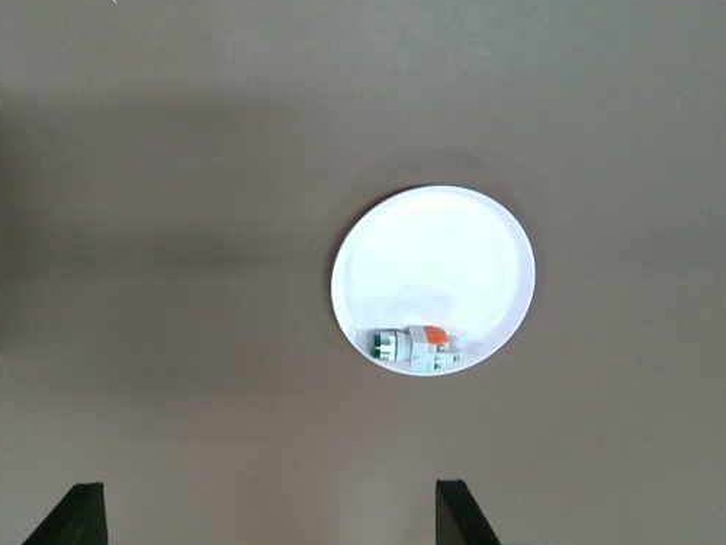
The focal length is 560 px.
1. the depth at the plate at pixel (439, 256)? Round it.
0.52 m.
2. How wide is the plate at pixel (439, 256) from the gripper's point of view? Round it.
0.18 m.
